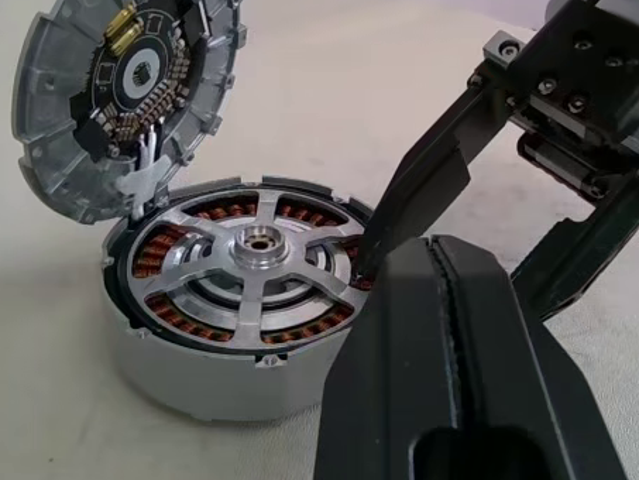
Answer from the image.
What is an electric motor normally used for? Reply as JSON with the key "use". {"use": "turning electrical energy into motion"}
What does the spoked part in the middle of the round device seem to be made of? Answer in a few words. Silver-coloured metal
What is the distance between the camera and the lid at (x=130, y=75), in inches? about 5.9 inches
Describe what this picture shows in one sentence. An opened round motor with copper windings sits on a pale surface, its cover tilted up to show a circuit board, with black gripper parts in front and to the right.
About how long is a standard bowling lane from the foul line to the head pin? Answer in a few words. About 18 metres (60 feet)
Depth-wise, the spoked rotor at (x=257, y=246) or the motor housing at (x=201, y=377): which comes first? the motor housing
